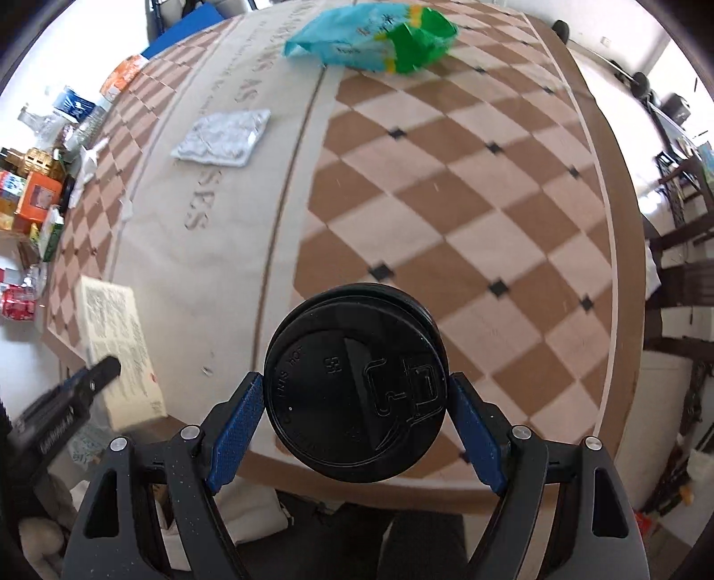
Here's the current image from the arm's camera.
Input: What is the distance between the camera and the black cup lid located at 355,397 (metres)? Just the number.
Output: 0.106
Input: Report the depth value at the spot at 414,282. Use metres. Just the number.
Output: 0.192
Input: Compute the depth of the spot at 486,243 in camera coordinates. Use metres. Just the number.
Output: 0.188
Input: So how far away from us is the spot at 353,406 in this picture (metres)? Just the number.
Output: 0.106
